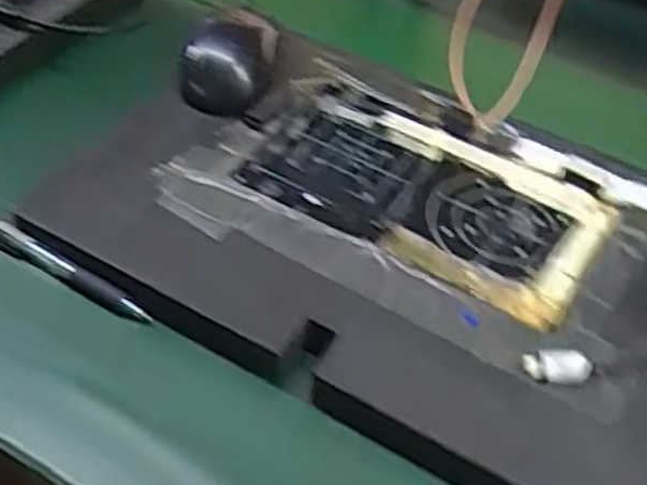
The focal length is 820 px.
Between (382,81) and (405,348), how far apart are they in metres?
0.230

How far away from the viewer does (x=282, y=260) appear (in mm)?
455

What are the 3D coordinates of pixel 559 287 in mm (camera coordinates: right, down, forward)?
(132, 25, 462)

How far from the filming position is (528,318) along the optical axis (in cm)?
44.6

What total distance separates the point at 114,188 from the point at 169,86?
103 mm

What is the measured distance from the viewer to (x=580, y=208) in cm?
50.6

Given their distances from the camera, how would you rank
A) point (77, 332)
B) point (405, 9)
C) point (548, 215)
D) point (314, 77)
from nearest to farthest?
point (77, 332)
point (548, 215)
point (314, 77)
point (405, 9)

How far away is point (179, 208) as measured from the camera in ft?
1.563

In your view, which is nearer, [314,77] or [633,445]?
[633,445]

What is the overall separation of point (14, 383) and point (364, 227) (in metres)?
0.208

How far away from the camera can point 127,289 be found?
44.6cm

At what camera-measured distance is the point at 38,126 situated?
0.532 meters

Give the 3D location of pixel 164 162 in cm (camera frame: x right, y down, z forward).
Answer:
(-9.7, -4.8, 49.6)

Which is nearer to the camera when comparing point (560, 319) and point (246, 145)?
point (560, 319)

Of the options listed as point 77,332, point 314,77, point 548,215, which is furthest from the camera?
point 314,77

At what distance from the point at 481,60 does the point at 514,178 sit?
206mm

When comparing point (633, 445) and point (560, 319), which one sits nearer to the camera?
point (633, 445)

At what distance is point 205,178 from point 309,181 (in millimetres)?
63

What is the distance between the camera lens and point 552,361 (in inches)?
16.24

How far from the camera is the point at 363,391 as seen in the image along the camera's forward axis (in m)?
0.401

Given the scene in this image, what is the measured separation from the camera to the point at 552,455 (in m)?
0.387

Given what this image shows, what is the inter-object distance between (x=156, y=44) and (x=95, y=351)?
259mm

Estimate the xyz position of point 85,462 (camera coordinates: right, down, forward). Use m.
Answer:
(-0.113, 0.105, 0.384)
